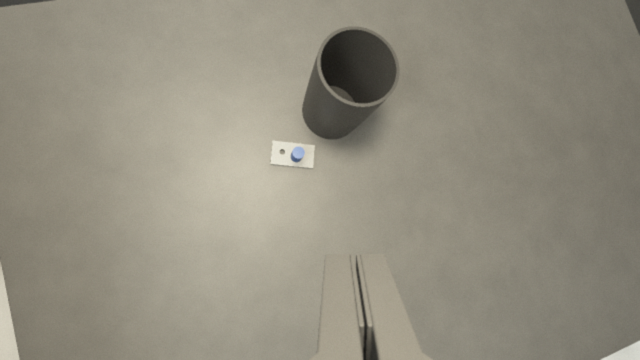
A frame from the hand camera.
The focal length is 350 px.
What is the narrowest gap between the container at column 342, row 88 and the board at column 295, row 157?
19 millimetres
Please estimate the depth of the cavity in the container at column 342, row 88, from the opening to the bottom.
161 millimetres
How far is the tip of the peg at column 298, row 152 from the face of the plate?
29 millimetres
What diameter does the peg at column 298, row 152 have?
19 millimetres
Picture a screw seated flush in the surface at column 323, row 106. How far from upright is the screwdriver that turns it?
89 degrees
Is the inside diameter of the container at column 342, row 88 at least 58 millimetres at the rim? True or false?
true
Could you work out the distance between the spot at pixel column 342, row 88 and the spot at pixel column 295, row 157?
159 millimetres
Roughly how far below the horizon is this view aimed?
76 degrees
